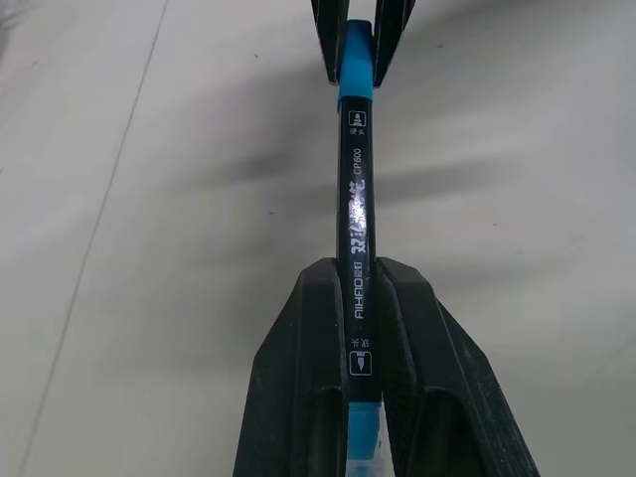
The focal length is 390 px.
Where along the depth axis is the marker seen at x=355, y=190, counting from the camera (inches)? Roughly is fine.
Roughly 4 inches.

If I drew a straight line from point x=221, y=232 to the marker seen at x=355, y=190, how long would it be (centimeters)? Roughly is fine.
I get 10 centimeters.

